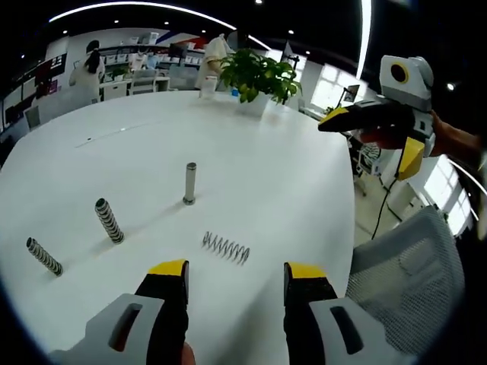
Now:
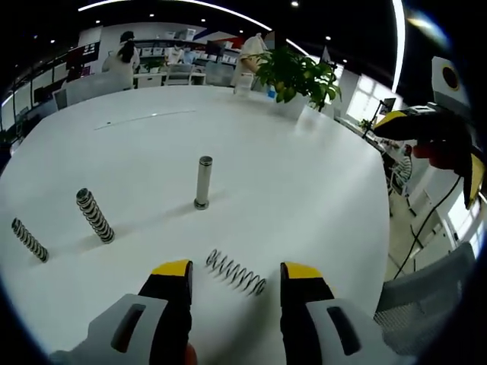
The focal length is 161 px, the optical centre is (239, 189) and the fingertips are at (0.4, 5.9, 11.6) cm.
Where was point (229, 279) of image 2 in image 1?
[222, 252]
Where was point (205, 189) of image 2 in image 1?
[191, 188]
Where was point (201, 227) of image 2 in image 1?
[193, 220]
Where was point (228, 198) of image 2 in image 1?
[212, 193]
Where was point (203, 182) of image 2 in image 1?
[190, 183]
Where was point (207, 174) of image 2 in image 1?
[193, 176]
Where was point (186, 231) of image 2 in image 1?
[182, 223]
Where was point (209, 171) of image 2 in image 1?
[194, 174]
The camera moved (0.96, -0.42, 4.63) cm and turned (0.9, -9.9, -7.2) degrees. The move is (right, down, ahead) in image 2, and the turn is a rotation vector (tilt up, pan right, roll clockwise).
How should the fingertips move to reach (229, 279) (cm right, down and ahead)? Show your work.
Match in image 1: (222, 252)
Lens distortion: too large to triangulate
Depth ≈ 11.9 cm
Right of the camera ≈ -0.8 cm
Down from the camera ≈ 7.4 cm
From the fingertips = (right, down, depth) − fingertips = (-0.8, 7.4, 11.9) − (0.4, 5.9, 11.6) = (-1.2, 1.5, 0.3) cm
If I closed now, would that point be between the fingertips? maybe
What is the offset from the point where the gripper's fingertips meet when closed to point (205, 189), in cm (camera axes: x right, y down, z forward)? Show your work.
Match in image 1: (191, 188)
Lens distortion: small
Corrected for the turn = (191, 188) rotated by (-0.9, 9.9, 7.2) degrees = (220, 186)
Disparity in x = 220 − 205 = 15 px
Pixels from centre = 220 − 239 = -19 px
Depth = (focal length × move right − pixels from centre × move ahead) / disparity = (161 × 0.96 − (-19) × 4.63) / 15 = (154.56 − (-87.97)) / 15 = 242.53 / 15 = 16.2 cm
Right of the camera = (x − centre x) × depth / focal length = (205 − 239) × 16.2 / 161 = -3.4 cm
Down from the camera = (y − centre y) × depth / focal length = (189 − 189) × 16.2 / 161 = 0.0 cm
From the fingertips = (right, down, depth) − fingertips = (-3.4, 0.0, 16.2) − (0.4, 5.9, 11.6) = (-3.8, -5.9, 4.6) cm
If I closed now, would that point be between the fingertips? no
